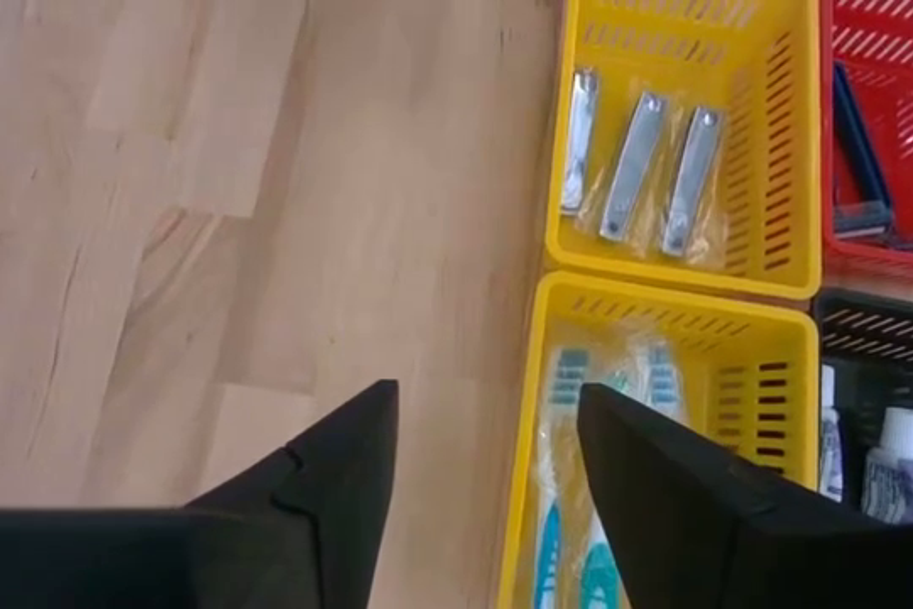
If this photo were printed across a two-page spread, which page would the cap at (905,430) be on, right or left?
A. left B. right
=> B. right
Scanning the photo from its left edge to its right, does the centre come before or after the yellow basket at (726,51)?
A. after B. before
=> B. before
